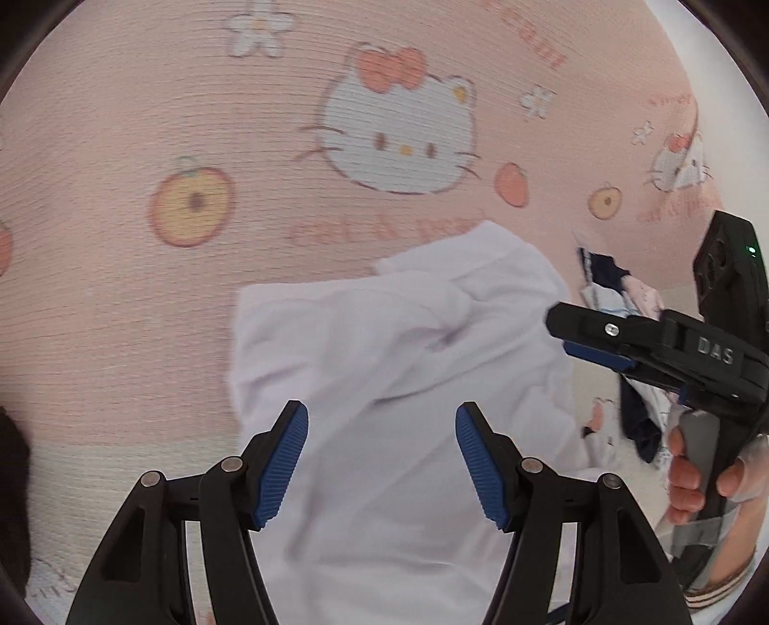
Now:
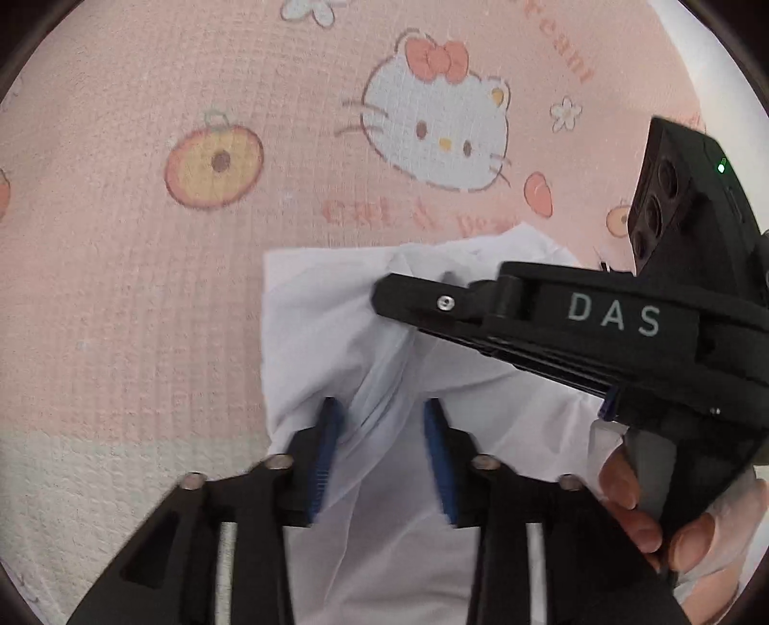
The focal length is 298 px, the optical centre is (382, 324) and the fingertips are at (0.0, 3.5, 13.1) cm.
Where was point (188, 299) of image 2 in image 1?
[184, 328]
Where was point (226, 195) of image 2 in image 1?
[204, 232]
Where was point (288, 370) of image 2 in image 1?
[264, 384]
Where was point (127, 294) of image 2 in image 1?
[133, 327]
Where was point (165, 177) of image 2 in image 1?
[151, 221]
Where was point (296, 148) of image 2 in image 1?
[261, 180]
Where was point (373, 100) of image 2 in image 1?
[329, 121]
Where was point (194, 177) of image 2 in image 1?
[176, 219]
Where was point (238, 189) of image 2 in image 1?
[214, 225]
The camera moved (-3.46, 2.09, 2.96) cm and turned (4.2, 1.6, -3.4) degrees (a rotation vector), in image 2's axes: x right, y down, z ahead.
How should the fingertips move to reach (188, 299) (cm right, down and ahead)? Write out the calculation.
Match in image 1: (184, 328)
Lens distortion: significant, but it mostly cancels in the depth
With the camera's turn undone = (184, 328) rotated by (-4.2, -1.6, 3.4) degrees = (171, 338)
Parallax in y = 338 - 299 = 39 px
Pixels from centre = 338 - 324 = 14 px
Depth = (focal length * move down - pixels from centre * move ahead) / parallax = (298 * 2.09 - 14 * 2.96) / 39 = (622.82 - 41.44) / 39 = 581.38 / 39 = 14.9 cm
Right of the camera ~ -11.4 cm
Down from the camera ~ -1.4 cm
Offset = (right, down, depth) - fingertips = (-11.4, -1.4, 14.9) - (0.0, 3.5, 13.1) = (-11.4, -4.9, 1.8) cm
Is that point where the fingertips would close? no
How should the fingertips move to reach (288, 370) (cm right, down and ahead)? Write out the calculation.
Match in image 1: (264, 384)
Lens distortion: too large to triangulate
Depth by eye ~ 13.0 cm
Right of the camera ~ -4.3 cm
Down from the camera ~ 2.1 cm
Offset = (right, down, depth) - fingertips = (-4.3, 2.1, 13.0) - (0.0, 3.5, 13.1) = (-4.3, -1.4, -0.1) cm
Is that point where the fingertips would close? maybe
